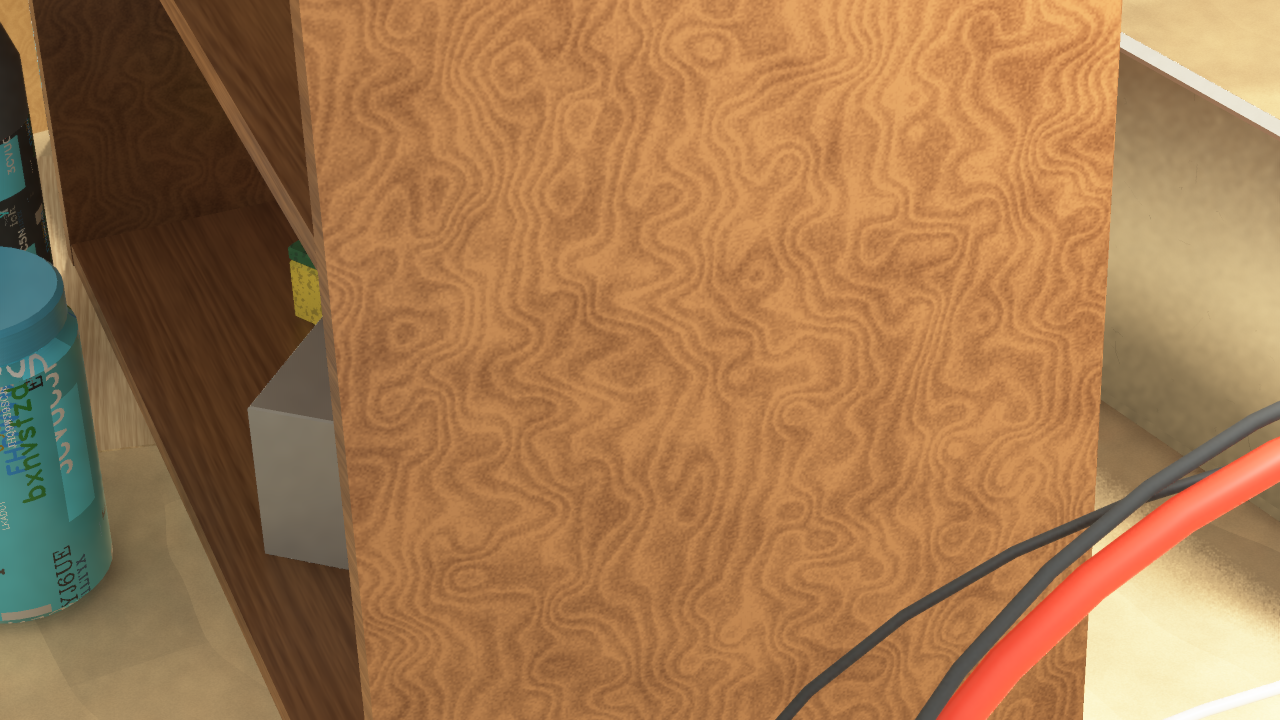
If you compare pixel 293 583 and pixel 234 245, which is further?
pixel 234 245

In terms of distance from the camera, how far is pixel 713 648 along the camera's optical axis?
0.996 m

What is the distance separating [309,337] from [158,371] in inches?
5.15

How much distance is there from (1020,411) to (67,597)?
38.9cm

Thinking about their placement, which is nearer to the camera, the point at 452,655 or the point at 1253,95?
the point at 452,655

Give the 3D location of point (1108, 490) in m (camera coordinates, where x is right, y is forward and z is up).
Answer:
(0.182, 1.233, -0.051)

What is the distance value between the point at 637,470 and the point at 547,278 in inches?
3.06

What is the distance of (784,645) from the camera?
39.64 inches

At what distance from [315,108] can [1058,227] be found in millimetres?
243

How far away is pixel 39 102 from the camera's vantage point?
2.436m

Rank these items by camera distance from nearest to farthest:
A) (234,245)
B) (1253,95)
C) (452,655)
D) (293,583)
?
1. (452,655)
2. (293,583)
3. (234,245)
4. (1253,95)

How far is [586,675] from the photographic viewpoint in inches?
38.69

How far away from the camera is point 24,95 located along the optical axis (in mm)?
1269

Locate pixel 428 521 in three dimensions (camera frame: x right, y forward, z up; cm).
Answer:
(-6.2, 93.0, -4.7)

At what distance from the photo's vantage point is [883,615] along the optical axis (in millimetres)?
1016

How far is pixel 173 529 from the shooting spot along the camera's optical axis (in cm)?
123.2

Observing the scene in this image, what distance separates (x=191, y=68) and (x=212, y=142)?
38mm

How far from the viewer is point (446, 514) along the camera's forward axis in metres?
0.931

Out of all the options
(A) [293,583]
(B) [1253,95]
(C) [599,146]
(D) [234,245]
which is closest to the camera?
(C) [599,146]

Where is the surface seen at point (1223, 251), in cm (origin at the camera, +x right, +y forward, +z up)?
(20.8, 113.2, 3.9)

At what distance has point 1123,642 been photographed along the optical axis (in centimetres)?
115.4

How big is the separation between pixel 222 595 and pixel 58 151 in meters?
0.264

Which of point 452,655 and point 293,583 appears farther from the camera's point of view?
point 293,583
